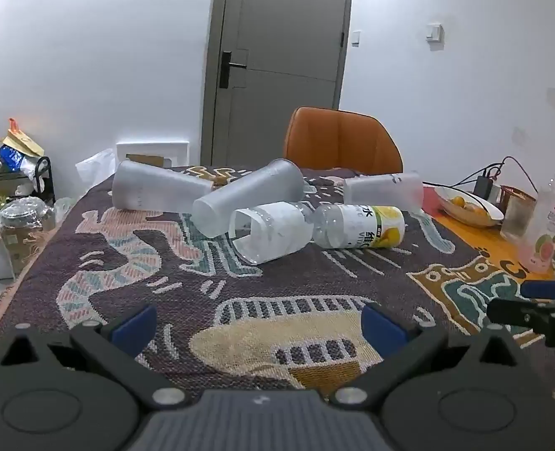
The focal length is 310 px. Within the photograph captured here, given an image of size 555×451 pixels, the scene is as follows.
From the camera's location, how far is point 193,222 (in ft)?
1.474

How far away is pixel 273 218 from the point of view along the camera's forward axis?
366mm

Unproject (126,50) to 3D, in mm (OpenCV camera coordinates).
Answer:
(-863, -1028, 1442)

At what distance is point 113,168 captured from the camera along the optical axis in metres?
1.567

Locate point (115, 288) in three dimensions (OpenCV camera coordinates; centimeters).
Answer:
(-17.3, 6.8, 29.8)

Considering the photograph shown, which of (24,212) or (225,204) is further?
(24,212)

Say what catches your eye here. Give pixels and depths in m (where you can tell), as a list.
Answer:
- glass (517, 211)
- bottle (552, 220)
- orange chair (341, 140): 1.085 m

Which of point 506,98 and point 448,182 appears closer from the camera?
point 506,98

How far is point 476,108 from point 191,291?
118.9 cm

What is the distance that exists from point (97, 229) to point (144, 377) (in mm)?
402

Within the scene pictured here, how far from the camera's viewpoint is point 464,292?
36.2 centimetres

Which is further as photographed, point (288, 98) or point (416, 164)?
point (288, 98)

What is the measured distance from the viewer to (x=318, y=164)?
1.030m

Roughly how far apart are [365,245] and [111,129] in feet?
5.737

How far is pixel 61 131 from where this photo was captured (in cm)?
151.1

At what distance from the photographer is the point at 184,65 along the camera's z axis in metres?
1.602

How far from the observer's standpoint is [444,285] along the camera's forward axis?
0.378 m

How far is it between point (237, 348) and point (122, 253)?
0.664ft
